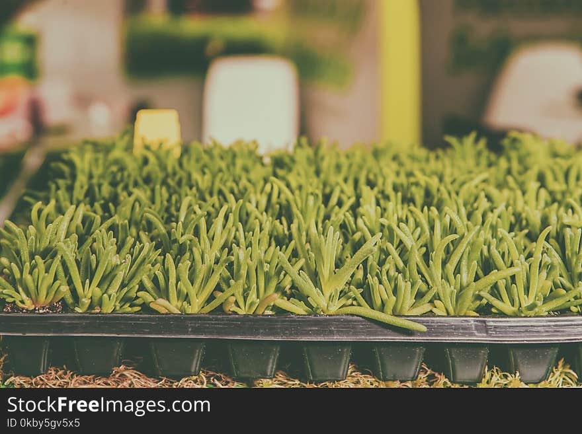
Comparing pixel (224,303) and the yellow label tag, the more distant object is the yellow label tag.
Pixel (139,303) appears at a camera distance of 0.384 m.
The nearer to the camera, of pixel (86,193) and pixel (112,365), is pixel (112,365).
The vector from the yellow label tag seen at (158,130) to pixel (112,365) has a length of 0.209 m.
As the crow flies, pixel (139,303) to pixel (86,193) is 0.104 m.
